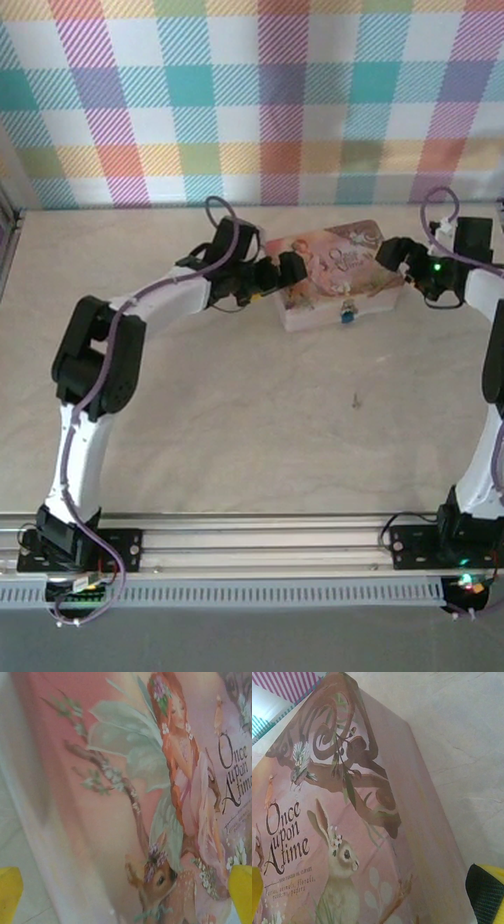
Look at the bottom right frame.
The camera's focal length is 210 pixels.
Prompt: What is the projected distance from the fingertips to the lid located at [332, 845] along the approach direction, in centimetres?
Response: about 2.4 centimetres

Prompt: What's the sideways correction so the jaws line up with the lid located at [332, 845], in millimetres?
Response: left by 18 millimetres

